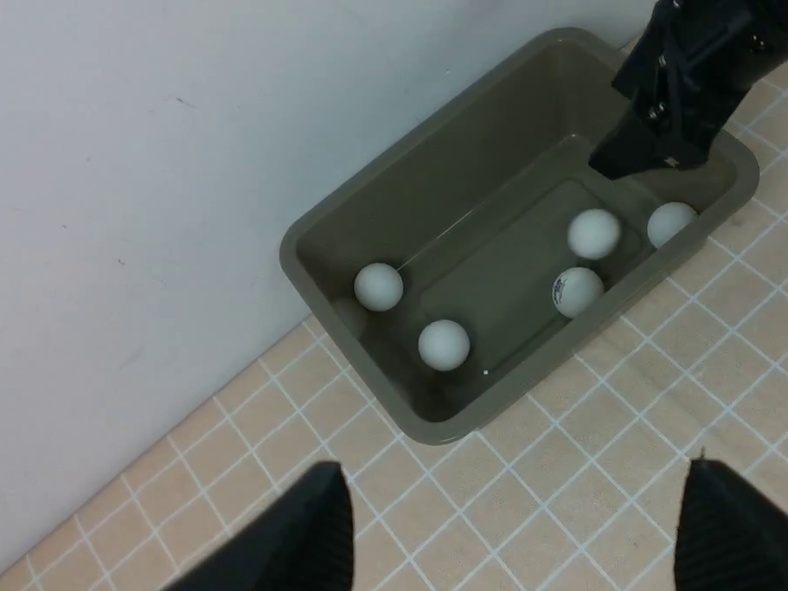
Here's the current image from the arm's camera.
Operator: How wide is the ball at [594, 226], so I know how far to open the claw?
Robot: 39 millimetres
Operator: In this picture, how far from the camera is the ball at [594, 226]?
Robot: 606 millimetres
